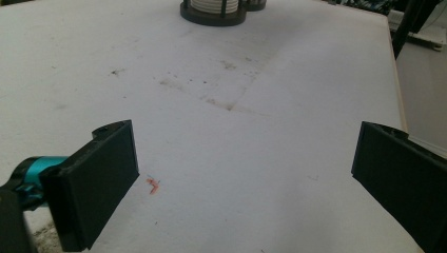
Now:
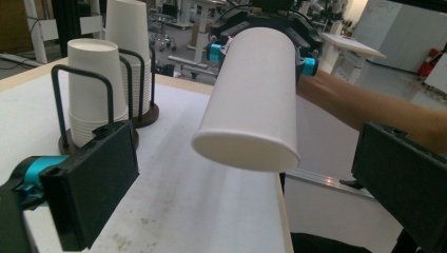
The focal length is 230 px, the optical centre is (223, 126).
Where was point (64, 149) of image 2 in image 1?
[185, 9]
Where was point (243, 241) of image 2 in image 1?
[346, 93]
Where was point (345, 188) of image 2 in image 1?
out of view
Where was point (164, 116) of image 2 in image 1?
[271, 8]
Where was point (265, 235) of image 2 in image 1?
[373, 95]
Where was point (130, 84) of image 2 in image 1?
out of view
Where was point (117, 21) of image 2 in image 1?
out of view
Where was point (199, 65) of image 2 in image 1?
hidden
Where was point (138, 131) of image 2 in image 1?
[245, 13]
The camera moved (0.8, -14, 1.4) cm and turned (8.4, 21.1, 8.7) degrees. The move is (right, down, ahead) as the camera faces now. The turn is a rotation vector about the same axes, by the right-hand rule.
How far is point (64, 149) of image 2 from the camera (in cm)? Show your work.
Same point in image 1: (185, 9)
Lens distortion: small
With the camera's turn undone = (185, 9) rotated by (-8.4, -21.1, -8.7) degrees = (76, 49)
Disparity in y = 49 − 149 = -100 px
Pixels from centre = 49 − 126 = -77 px
Depth = (focal length × move down − pixels from centre × move ahead) ÷ disparity = (230 × (-14) − (-77) × 1.4) ÷ (-100) = (-3220 − (-107.8)) ÷ (-100) = -3112.2 ÷ (-100) = 31.1 cm
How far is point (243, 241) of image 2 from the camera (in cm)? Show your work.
Same point in image 1: (346, 93)
Lens distortion: small
With the camera's turn undone = (346, 93) rotated by (-8.4, -21.1, -8.7) degrees = (248, 119)
Disparity in y = 119 − 241 = -122 px
Pixels from centre = 119 − 126 = -7 px
Depth = (focal length × move down − pixels from centre × move ahead) ÷ disparity = (230 × (-14) − (-7) × 1.4) ÷ (-122) = (-3220 − (-9.8)) ÷ (-122) = -3210.2 ÷ (-122) = 26.3 cm
